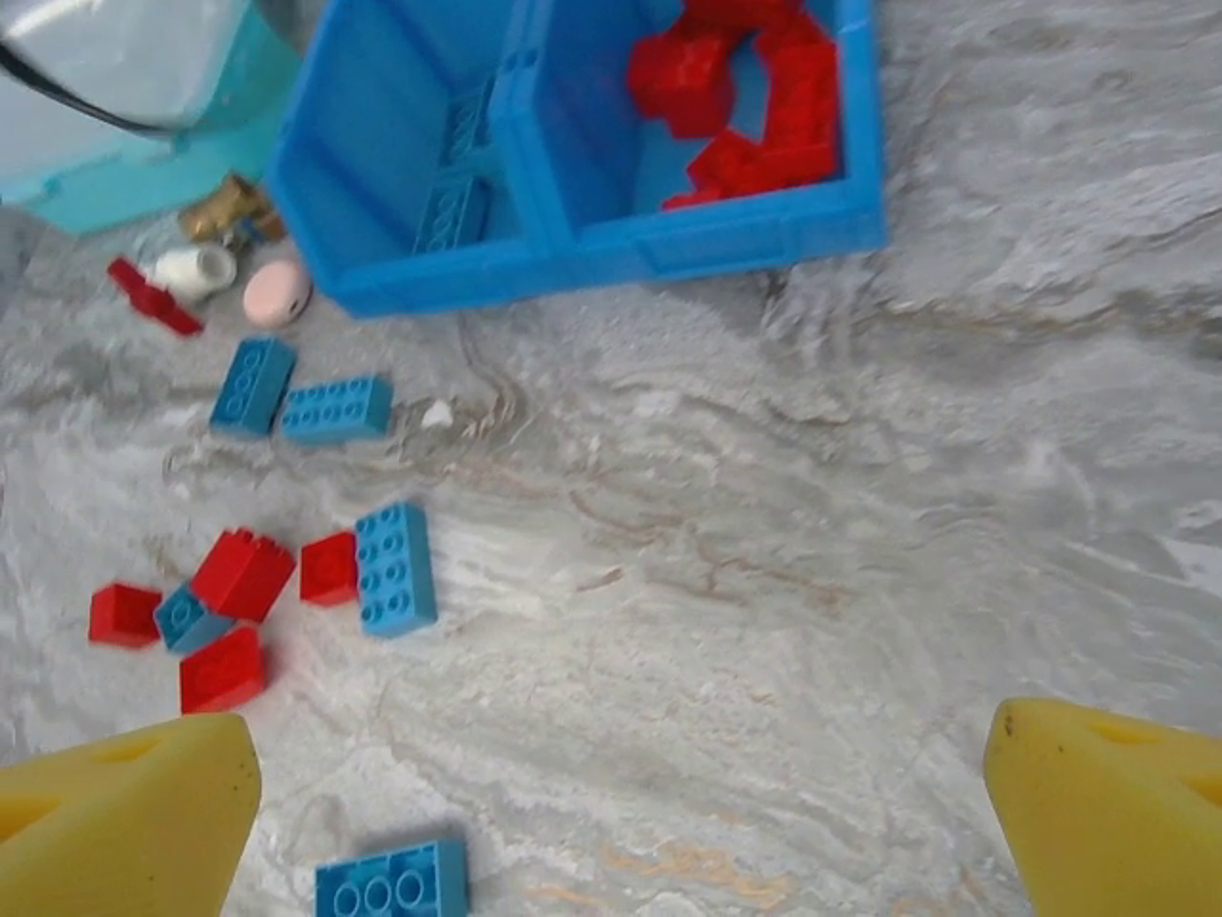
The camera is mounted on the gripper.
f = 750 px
Input: If you cut the photo in half but wanted to keep the small blue brick at (392, 535), which half would you throw away, left or right?
A) right
B) left
Output: A
Input: To slide the small blue brick at (392, 535) toward the centre of the photo, which side of it should I push, right or left?
A) right
B) left
Output: B
